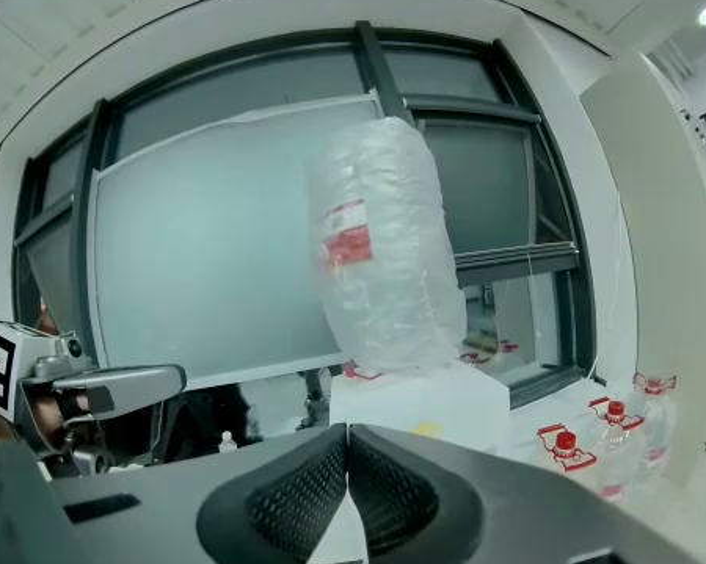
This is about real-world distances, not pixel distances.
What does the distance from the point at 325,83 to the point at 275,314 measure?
1.365 meters

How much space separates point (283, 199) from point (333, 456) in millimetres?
1119

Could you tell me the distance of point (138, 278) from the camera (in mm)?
936

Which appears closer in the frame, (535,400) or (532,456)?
(532,456)

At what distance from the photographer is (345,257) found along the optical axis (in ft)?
1.303

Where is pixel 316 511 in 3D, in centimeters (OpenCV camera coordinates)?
(-1.4, 8.8, 6.7)

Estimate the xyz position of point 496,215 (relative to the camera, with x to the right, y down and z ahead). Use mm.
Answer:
(830, -398, 1257)

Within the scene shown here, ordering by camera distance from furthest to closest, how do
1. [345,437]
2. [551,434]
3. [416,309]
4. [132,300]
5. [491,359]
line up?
1. [491,359]
2. [132,300]
3. [551,434]
4. [416,309]
5. [345,437]

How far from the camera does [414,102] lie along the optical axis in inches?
41.51

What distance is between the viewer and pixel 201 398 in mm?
852

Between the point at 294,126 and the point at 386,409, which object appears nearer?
the point at 386,409

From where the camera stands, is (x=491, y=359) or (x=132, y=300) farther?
(x=491, y=359)

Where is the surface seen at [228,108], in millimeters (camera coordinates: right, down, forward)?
(-698, -1009, 1118)

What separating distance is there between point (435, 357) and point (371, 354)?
0.111m

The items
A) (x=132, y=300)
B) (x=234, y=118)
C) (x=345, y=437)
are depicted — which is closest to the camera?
(x=345, y=437)

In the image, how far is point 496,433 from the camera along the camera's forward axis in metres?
0.329

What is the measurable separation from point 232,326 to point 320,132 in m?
1.040

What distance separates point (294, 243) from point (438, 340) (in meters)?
0.837

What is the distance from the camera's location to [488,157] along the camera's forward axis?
49.46 inches

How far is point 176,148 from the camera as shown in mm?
1020

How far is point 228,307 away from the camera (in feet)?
3.229

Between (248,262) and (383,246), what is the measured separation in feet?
2.676

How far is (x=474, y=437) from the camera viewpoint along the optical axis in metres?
0.327
